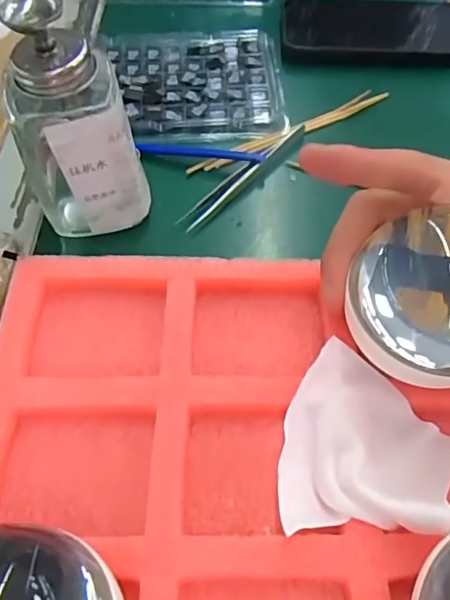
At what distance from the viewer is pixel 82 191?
0.940 ft

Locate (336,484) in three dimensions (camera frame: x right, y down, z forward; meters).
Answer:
(0.045, 0.075, 0.207)

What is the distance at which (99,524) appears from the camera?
21.3 centimetres

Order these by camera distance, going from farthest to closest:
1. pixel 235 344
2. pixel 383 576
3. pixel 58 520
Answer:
pixel 235 344, pixel 58 520, pixel 383 576

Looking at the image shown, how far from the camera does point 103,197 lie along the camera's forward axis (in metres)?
0.293

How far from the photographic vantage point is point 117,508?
21.8cm

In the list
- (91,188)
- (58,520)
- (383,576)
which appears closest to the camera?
(383,576)

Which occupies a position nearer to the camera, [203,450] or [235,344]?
[203,450]

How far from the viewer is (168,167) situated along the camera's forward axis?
0.356 meters

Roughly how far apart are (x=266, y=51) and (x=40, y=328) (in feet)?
0.932

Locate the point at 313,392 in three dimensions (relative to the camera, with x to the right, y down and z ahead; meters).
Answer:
(0.040, 0.041, 0.231)

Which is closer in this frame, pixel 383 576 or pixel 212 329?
pixel 383 576

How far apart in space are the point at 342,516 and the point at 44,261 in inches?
7.42

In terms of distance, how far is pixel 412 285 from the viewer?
0.257 metres

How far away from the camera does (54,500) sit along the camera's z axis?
0.218 metres

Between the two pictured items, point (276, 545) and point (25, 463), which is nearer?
point (276, 545)

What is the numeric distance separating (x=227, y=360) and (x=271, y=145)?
16.8 cm

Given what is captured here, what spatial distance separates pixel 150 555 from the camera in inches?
7.89

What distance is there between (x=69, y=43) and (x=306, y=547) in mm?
244

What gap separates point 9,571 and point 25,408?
0.087 m

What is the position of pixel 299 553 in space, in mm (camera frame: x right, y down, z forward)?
(29, 98, 198)

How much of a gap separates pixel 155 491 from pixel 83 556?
0.143 ft

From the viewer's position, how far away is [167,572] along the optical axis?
19.8 cm
